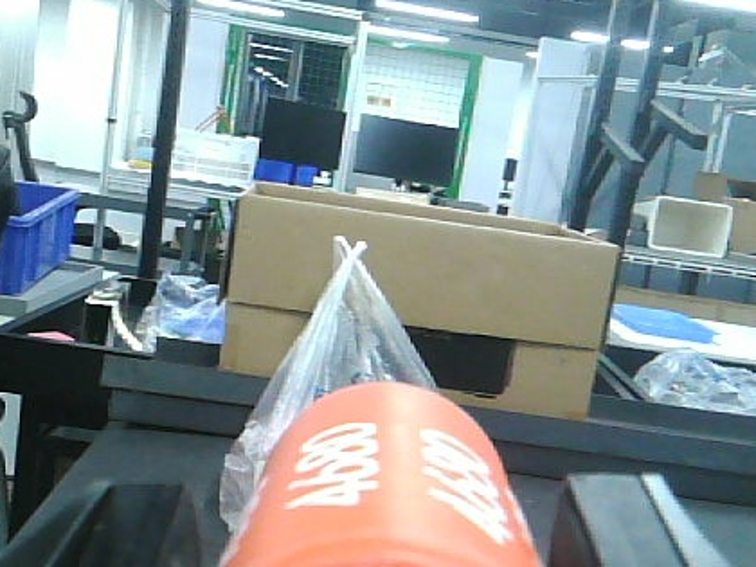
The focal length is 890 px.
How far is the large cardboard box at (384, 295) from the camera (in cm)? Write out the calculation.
True span ~ 44.5 cm
Edge pixels: (226, 273), (604, 326)
Span in pixels = sqrt((604 - 226)**2 + (326 - 273)**2) = 382 px
Depth = focal length * true span / span in pixels = 890 * 44.5 / 382 = 103.7 cm
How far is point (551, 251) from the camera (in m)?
1.027
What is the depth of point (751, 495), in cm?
106.2
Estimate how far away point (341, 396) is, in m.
0.142
